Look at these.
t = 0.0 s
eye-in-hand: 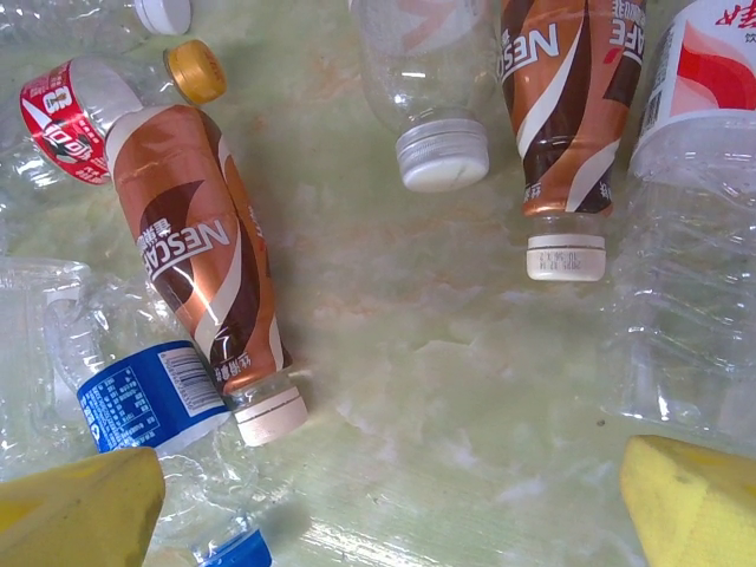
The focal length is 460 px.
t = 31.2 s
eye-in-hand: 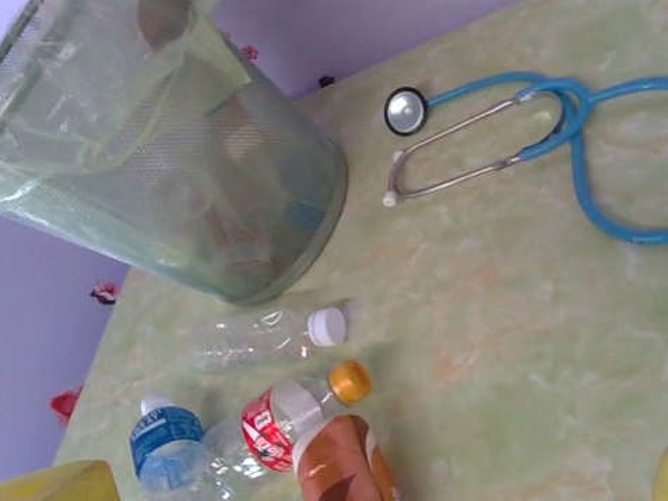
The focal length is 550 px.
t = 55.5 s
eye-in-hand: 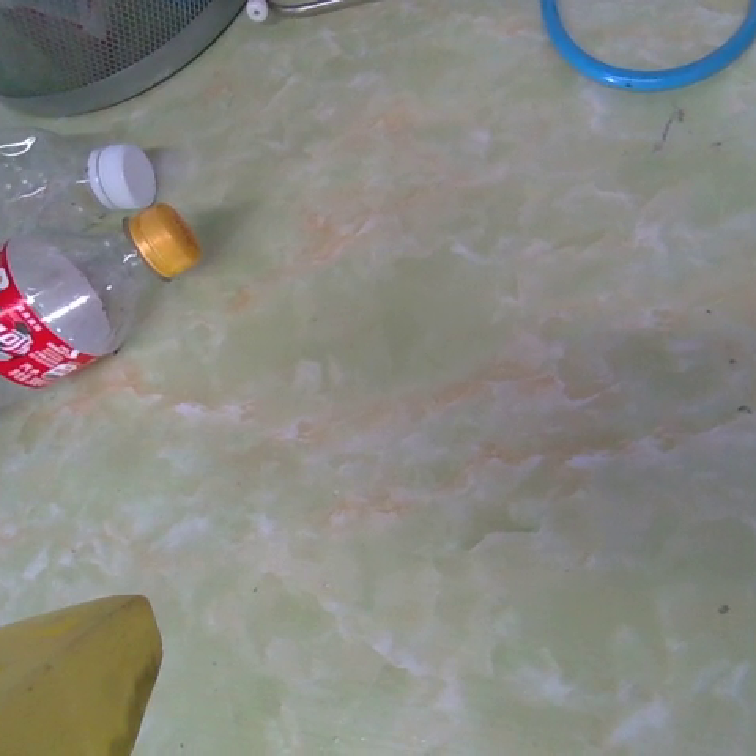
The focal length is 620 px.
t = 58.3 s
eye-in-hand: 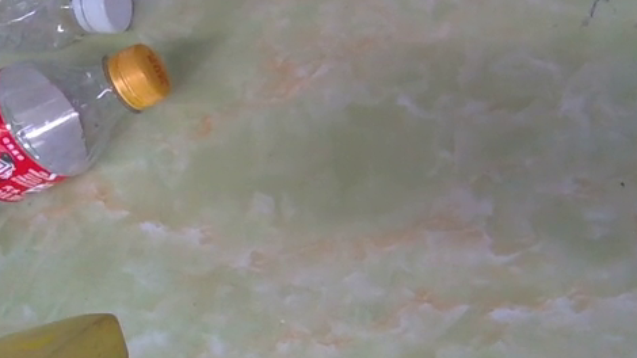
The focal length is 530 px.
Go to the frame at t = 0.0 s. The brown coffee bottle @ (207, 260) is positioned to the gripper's left.
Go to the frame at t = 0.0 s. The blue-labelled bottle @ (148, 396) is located 14.9 centimetres from the end effector's fingertips.
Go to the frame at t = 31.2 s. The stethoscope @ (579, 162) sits 34.3 centimetres from the gripper's fingertips.
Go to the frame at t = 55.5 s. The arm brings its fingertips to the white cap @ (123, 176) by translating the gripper 16.3 centimetres left, 3.7 centimetres up and 24.7 centimetres forward.
